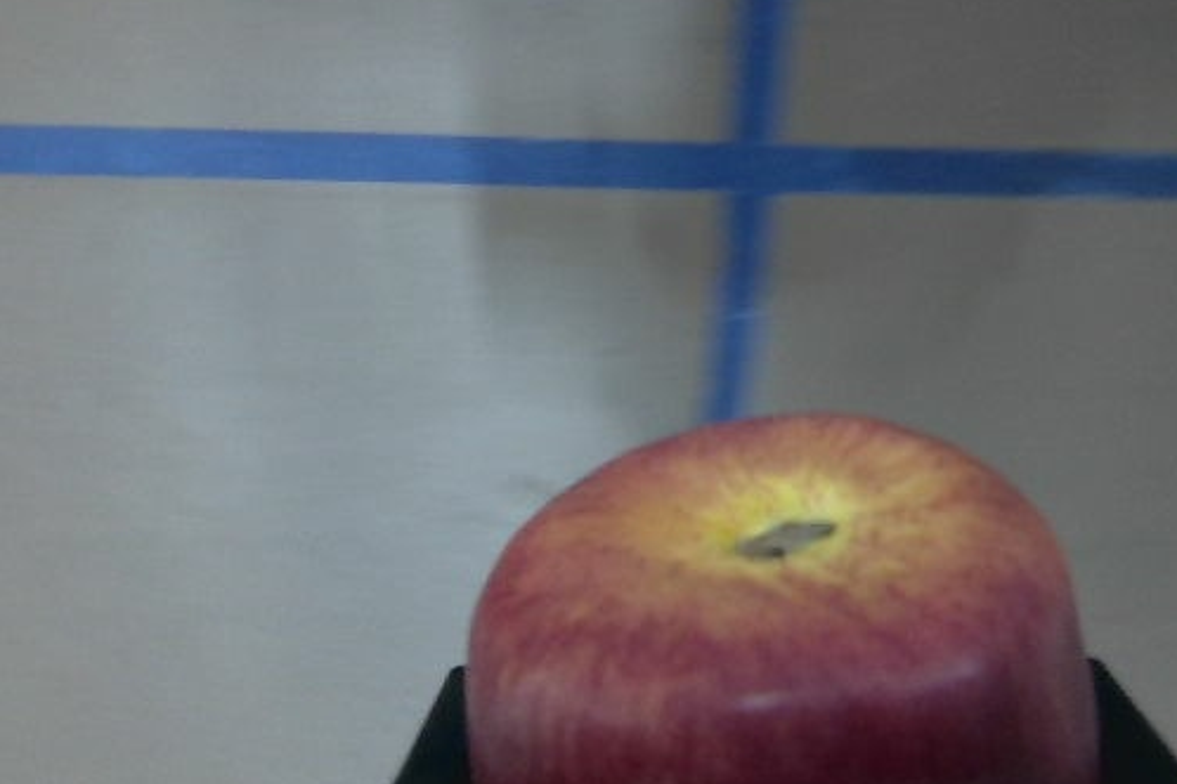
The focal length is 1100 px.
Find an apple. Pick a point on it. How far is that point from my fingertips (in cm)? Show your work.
Where the fingertips would meet: pixel (769, 701), depth ~ 16.0 cm
Apple: pixel (781, 645), depth ~ 12.9 cm
Ahead = object depth - fingertip depth = 12.9 - 16.0 = -3.1 cm
Right of the fingertips ~ -0.1 cm
Down from the fingertips ~ -1.8 cm
Distance = sqrt(ahead**2 + right**2 + down**2) = sqrt((-3.1)**2 + (-0.1)**2 + (-1.8)**2) = 3.6 cm
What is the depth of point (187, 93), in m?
0.206
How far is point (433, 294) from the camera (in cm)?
22.0
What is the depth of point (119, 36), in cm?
20.2
